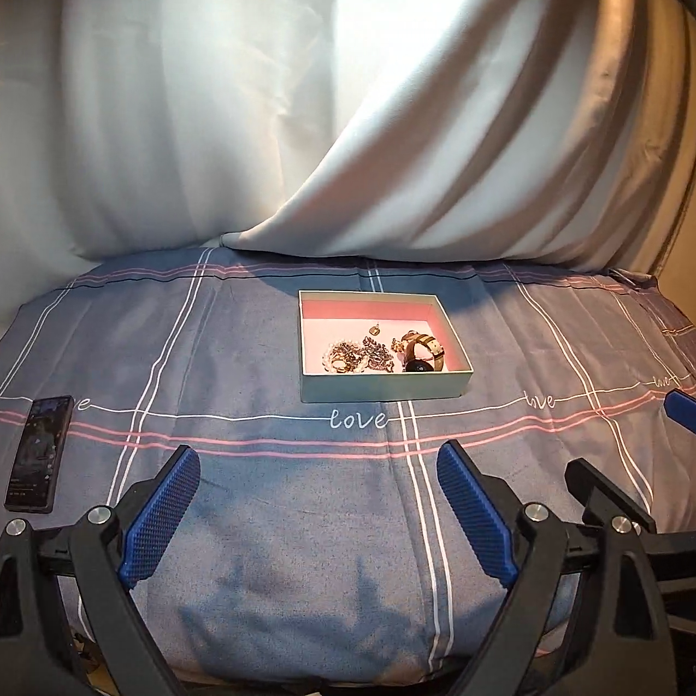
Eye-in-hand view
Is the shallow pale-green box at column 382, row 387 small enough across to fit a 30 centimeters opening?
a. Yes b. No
a
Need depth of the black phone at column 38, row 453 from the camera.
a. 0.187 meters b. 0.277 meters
b
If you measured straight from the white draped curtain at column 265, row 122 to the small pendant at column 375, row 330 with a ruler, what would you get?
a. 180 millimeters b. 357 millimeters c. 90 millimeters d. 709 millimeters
b
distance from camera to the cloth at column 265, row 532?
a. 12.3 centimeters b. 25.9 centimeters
b
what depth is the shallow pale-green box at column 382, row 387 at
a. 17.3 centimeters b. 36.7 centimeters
b
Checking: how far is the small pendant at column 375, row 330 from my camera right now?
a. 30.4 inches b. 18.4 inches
b
